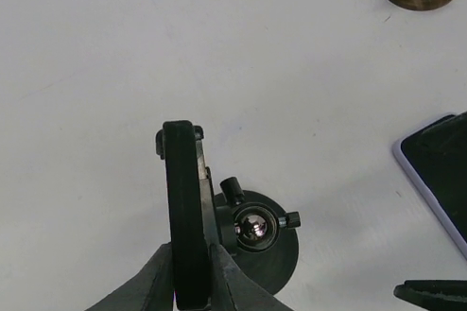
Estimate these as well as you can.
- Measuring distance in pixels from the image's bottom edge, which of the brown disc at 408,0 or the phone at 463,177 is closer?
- The phone
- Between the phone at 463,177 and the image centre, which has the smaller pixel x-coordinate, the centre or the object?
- The centre
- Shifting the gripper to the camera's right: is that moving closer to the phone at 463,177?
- Yes
